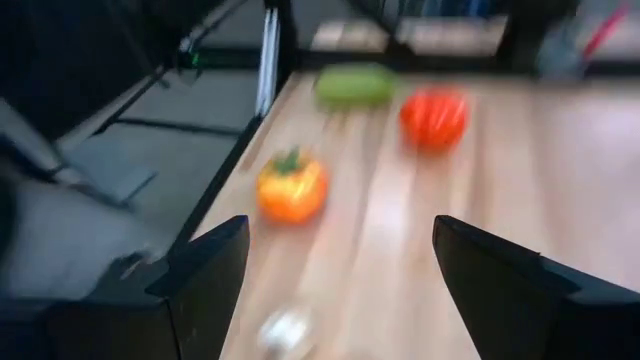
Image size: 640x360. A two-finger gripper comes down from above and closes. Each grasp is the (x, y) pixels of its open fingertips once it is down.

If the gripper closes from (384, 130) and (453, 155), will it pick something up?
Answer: No

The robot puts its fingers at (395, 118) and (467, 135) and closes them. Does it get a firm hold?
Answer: Yes

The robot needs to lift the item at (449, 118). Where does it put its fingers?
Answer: [[394, 126], [469, 123]]

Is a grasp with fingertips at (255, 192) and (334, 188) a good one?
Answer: Yes

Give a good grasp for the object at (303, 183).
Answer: [[253, 204], [332, 180]]

